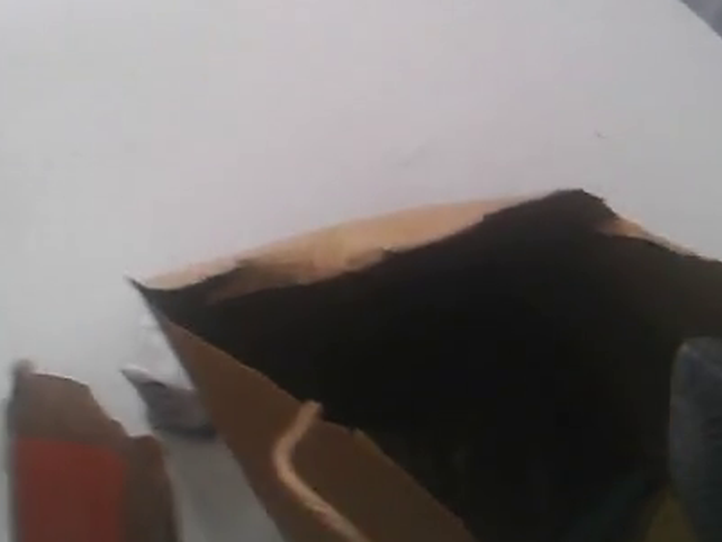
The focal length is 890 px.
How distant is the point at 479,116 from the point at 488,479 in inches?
10.58

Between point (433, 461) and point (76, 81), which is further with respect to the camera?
point (76, 81)

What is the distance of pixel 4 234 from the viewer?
1.798 ft

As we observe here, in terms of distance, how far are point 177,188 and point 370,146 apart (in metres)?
0.134

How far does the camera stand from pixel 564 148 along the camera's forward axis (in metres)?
0.617

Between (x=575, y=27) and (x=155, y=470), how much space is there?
433 millimetres

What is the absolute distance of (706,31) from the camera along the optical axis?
672mm

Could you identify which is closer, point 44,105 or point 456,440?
point 456,440

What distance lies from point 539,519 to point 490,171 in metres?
0.242

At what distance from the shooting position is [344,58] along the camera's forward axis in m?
0.629

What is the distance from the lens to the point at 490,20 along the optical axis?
65.7 centimetres

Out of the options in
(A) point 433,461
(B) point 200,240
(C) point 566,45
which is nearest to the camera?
(A) point 433,461

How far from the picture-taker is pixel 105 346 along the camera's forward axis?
527 millimetres

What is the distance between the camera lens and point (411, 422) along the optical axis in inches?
18.16

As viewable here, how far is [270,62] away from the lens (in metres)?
0.622

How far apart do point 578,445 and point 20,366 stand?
1.027ft

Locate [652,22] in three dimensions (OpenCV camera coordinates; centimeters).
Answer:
(21.7, -18.6, 67.0)

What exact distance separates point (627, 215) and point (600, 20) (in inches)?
6.45

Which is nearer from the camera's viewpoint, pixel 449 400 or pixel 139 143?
pixel 449 400

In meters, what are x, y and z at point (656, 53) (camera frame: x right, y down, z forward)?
(0.215, -0.160, 0.659)

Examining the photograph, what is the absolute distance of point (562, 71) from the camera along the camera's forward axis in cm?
64.4

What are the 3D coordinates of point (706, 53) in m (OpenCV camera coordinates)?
(0.252, -0.160, 0.663)

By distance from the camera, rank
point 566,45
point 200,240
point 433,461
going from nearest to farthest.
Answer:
point 433,461 → point 200,240 → point 566,45
